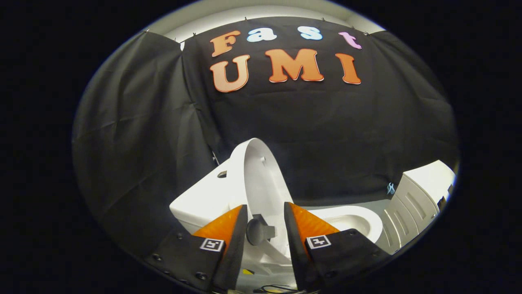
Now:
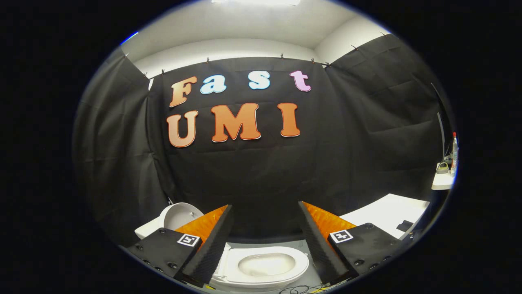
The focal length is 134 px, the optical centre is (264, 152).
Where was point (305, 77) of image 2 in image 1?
[353, 38]
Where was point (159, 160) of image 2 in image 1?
[202, 110]
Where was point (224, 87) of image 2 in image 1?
[274, 36]
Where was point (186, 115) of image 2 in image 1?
[234, 60]
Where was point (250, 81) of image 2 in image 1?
[301, 32]
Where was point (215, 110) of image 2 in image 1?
[270, 53]
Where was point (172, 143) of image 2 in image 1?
[219, 89]
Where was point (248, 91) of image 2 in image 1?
[302, 40]
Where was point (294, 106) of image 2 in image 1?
[351, 58]
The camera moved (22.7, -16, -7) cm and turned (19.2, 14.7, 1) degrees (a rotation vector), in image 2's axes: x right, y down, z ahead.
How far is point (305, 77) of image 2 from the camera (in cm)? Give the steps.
Match in image 1: (353, 38)
Lens distortion: too large to triangulate
Estimated depth ≈ 122.5 cm
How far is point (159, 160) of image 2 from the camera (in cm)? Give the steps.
Match in image 1: (202, 110)
Lens distortion: too large to triangulate
Estimated depth ≈ 99.3 cm
